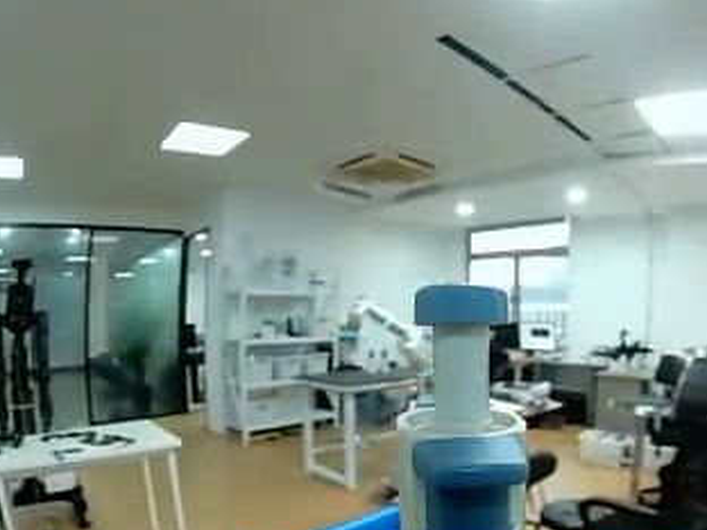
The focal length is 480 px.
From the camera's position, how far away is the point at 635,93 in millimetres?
2526

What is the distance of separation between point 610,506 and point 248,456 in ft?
10.969

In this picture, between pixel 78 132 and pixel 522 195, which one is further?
pixel 522 195

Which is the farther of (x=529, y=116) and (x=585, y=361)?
(x=585, y=361)

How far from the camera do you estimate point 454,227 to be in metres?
6.768

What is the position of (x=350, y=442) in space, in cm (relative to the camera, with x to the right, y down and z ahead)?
(-4.7, 120.0, 313.1)

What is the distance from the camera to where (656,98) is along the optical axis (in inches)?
96.69

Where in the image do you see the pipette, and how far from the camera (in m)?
[463,479], 0.069 m

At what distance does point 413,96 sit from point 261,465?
9.876ft

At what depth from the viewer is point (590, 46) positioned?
2.153 m

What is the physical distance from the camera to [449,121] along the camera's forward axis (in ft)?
11.084

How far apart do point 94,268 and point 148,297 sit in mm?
825

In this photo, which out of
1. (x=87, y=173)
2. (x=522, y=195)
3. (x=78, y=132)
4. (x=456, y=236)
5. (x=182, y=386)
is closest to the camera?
(x=78, y=132)

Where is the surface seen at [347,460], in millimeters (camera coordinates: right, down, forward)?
(-70, 1332, 3123)

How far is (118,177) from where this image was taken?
14.894ft

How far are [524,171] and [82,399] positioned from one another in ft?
17.683

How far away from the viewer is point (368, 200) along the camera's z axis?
5.477m

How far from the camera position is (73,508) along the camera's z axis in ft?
8.343
